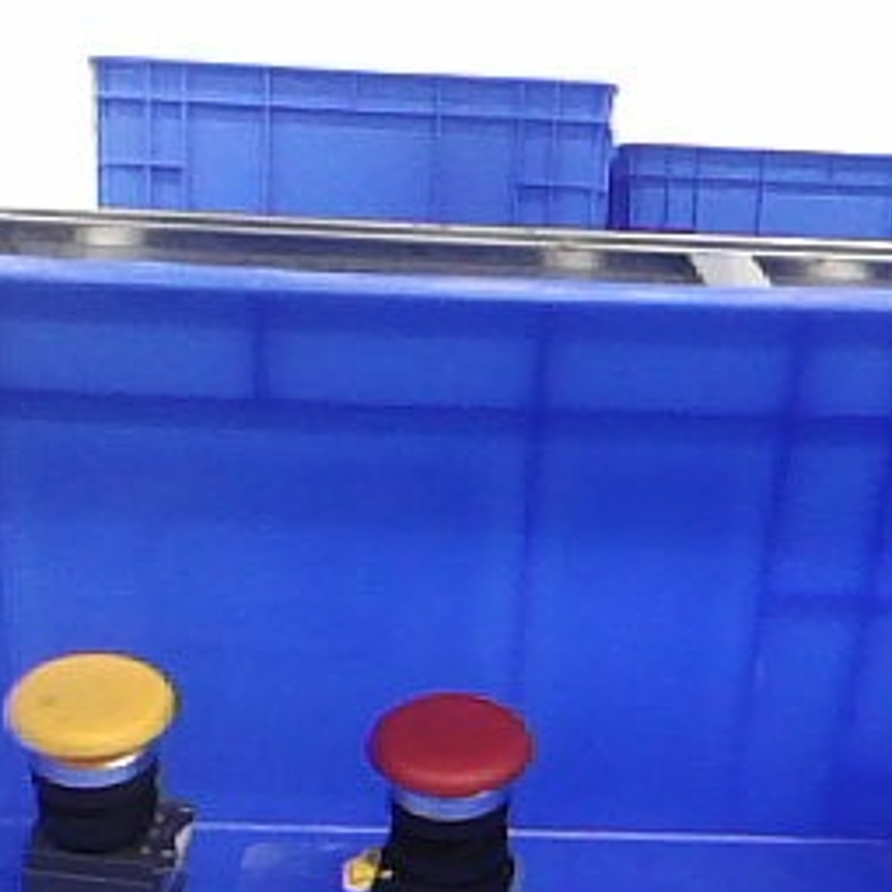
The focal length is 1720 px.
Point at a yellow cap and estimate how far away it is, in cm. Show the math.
Pixel: (85, 708)
Edge pixels: (5, 710), (176, 710)
Size in the image = 176 - 5 = 171 px
Actual size: about 3.9 cm
Distance from the camera = focal length * actual size / size in the image = 1720 * 3.9 / 171 = 39.2 cm
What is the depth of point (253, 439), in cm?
43.4
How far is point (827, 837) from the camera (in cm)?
50.0
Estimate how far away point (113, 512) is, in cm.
44.3
